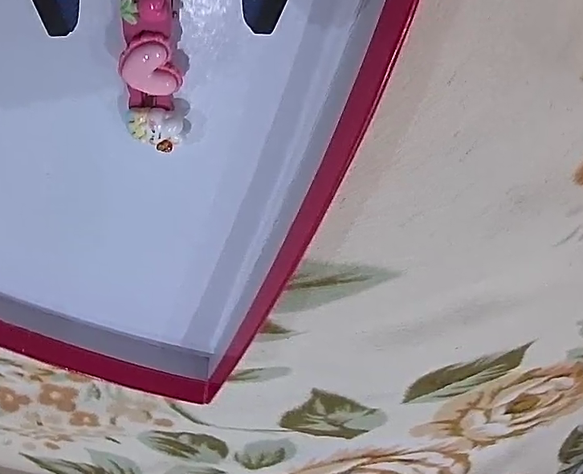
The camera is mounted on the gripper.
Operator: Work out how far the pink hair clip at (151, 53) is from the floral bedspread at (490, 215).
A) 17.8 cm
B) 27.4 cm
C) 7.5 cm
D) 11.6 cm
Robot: A) 17.8 cm
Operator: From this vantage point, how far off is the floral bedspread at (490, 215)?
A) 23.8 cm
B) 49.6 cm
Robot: A) 23.8 cm
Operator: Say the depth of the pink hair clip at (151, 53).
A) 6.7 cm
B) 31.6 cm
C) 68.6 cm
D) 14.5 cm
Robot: D) 14.5 cm
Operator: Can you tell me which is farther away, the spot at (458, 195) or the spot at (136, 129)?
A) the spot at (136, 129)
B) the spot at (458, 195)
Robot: B) the spot at (458, 195)
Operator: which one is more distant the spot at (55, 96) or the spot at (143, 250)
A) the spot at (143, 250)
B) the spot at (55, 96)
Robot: A) the spot at (143, 250)
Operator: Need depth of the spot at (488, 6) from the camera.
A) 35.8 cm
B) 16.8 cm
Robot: B) 16.8 cm
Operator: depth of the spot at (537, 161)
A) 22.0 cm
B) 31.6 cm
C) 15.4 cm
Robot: A) 22.0 cm
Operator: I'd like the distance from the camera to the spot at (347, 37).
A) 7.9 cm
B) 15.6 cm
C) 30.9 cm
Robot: B) 15.6 cm
